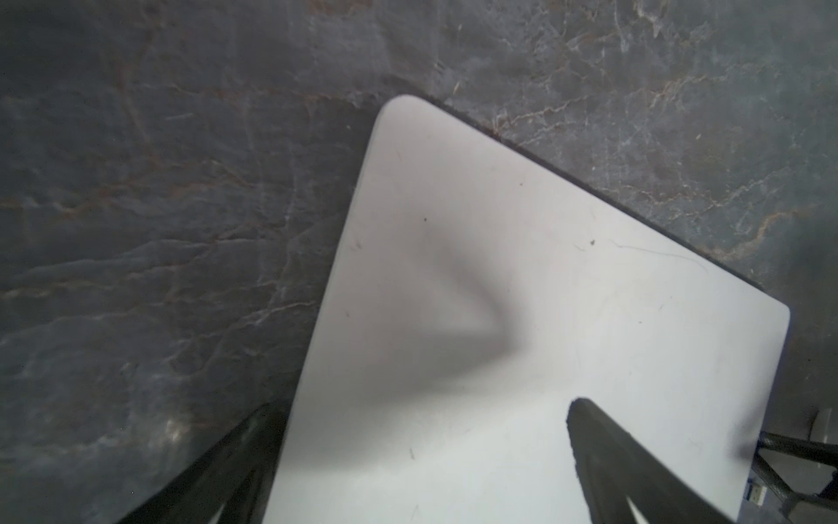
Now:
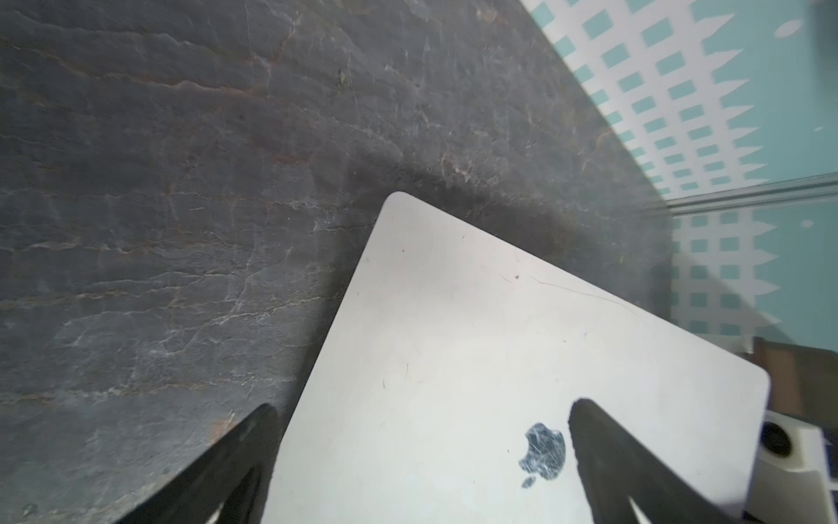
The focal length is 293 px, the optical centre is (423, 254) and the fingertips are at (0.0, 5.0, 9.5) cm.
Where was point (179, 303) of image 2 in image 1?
[183, 295]
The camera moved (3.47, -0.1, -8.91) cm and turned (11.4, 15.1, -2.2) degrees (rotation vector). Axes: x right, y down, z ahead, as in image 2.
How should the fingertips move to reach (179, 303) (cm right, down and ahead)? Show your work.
Match in image 1: (183, 295)
Lens distortion: small
Without the rotation = (183, 295) rotated by (-11.4, -15.1, 2.2) degrees = (-13, 368)
Disparity in x = -13 - 179 = -192 px
Pixels from centre = -13 - 423 = -436 px
Depth = (focal length * move right - pixels from centre * move ahead) / disparity = (293 * 3.47 - (-436) * (-8.91)) / (-192) = (1016.71 - 3884.76) / (-192) = -2868.05 / (-192) = 14.9 cm
Right of the camera = (x - centre x) * depth / focal length = (179 - 423) * 14.9 / 293 = -12.4 cm
Down from the camera = (y - centre y) * depth / focal length = (303 - 254) * 14.9 / 293 = 2.5 cm
From the fingertips = (right, down, depth) - fingertips = (-12.4, 2.5, 14.9) - (0.0, 5.0, 9.5) = (-12.4, -2.5, 5.4) cm
Between the fingers? no
